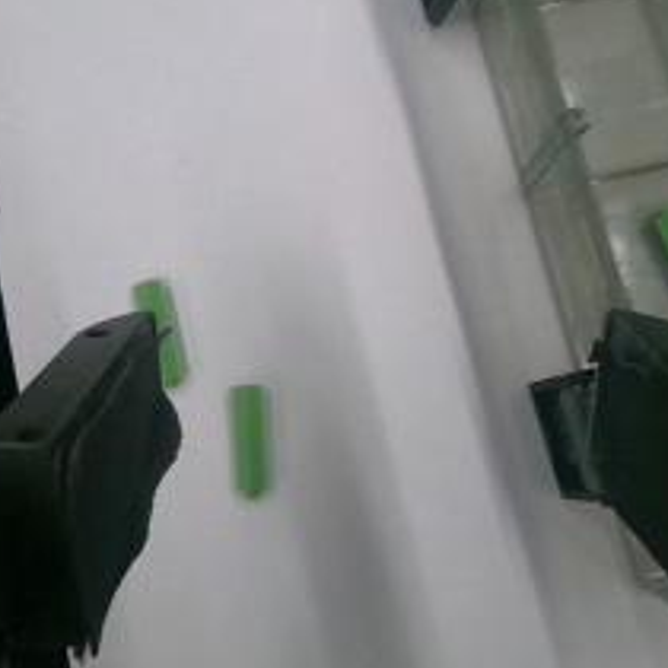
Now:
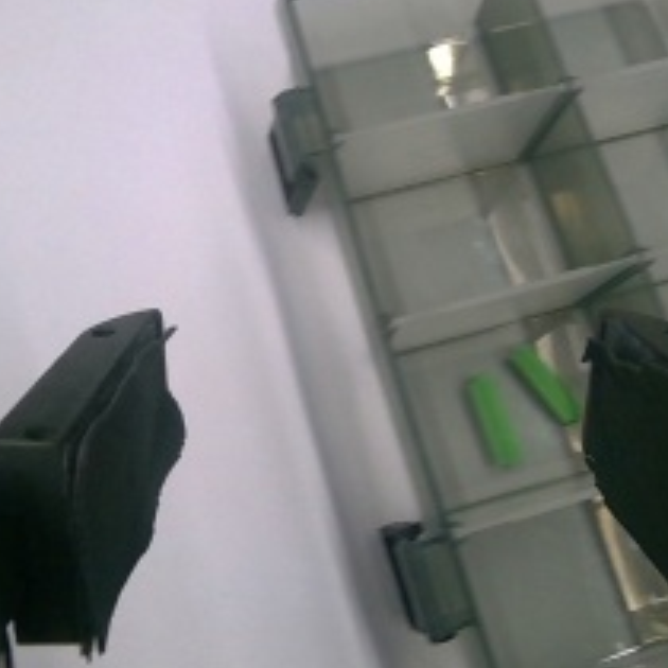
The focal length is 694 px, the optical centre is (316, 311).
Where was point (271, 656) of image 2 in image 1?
[399, 522]
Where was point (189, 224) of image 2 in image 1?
[306, 34]
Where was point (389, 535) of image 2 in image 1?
[542, 389]
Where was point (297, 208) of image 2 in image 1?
[436, 16]
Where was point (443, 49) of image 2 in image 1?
out of view
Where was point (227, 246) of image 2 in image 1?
[351, 61]
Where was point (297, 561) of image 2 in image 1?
[430, 419]
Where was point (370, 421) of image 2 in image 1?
[517, 266]
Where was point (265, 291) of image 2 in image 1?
[395, 113]
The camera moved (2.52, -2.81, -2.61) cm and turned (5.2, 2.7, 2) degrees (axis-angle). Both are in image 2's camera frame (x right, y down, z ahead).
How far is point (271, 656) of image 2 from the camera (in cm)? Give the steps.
Same point in image 1: (399, 522)
Lens distortion: small
Without the rotation = (399, 522) rotated by (-5.2, -2.7, -2) degrees = (377, 589)
Disparity in x = 377 − 271 = 106 px
Pixels from centre = 377 − 316 = 61 px
Depth = (focal length × move right − pixels from centre × move ahead) ÷ disparity = (694 × 2.52 − 61 × (-2.61)) ÷ 106 = (1748.88 − (-159.21)) ÷ 106 = 1908.09 ÷ 106 = 18.0 cm
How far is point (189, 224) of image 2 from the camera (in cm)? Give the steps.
Same point in image 1: (306, 34)
Lens distortion: small
Without the rotation = (306, 34) rotated by (-5.2, -2.7, -2) degrees = (266, 105)
Disparity in y = 105 − 224 = -119 px
Pixels from centre = 105 − 311 = -206 px
Depth = (focal length × move down − pixels from centre × move ahead) ÷ disparity = (694 × (-2.81) − (-206) × (-2.61)) ÷ (-119) = (-1950.14 − 537.66) ÷ (-119) = -2487.8 ÷ (-119) = 20.9 cm
